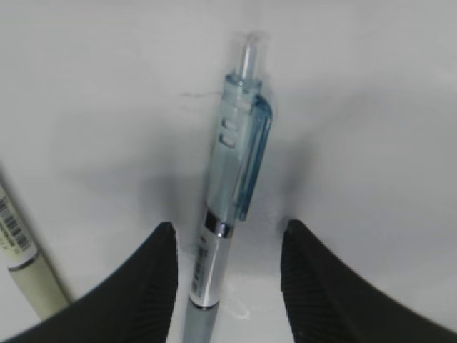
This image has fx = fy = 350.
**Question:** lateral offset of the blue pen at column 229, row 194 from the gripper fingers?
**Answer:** Right by 1 millimeter

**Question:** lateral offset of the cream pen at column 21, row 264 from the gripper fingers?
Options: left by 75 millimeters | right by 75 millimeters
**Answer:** left by 75 millimeters

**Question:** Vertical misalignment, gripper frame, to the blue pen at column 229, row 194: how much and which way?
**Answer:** Up by 17 millimeters

